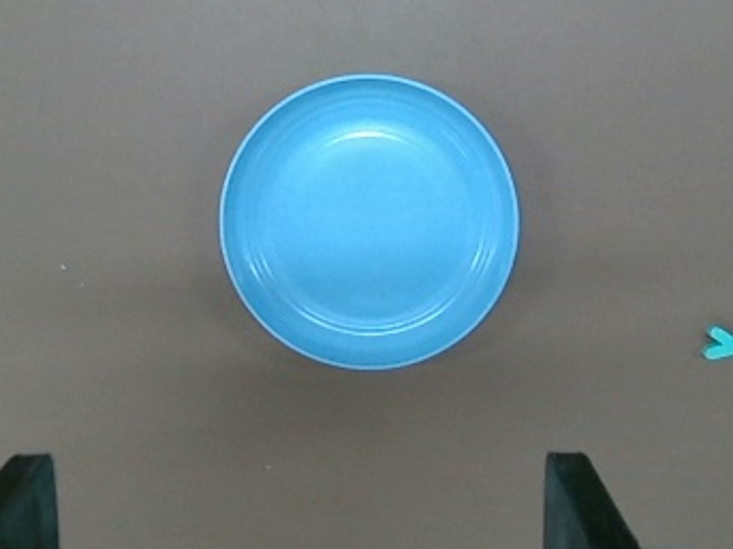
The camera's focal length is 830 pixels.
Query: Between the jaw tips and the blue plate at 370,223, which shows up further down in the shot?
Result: the jaw tips
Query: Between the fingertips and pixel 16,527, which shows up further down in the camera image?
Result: pixel 16,527
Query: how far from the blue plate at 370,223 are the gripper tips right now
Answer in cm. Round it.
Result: 40 centimetres
